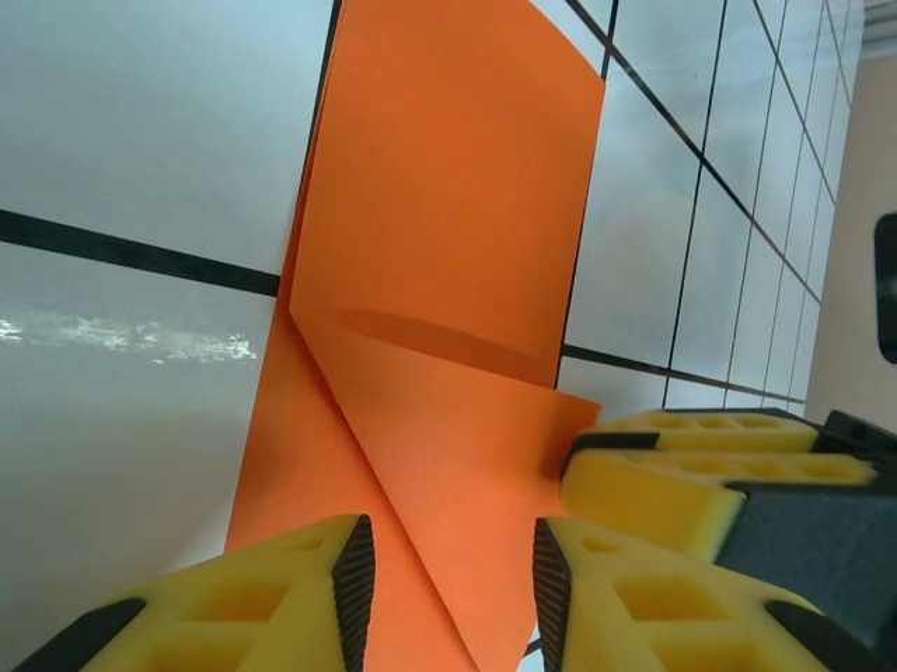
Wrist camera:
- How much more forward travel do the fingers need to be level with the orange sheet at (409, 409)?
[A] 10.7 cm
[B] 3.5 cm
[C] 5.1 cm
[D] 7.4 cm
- [B]
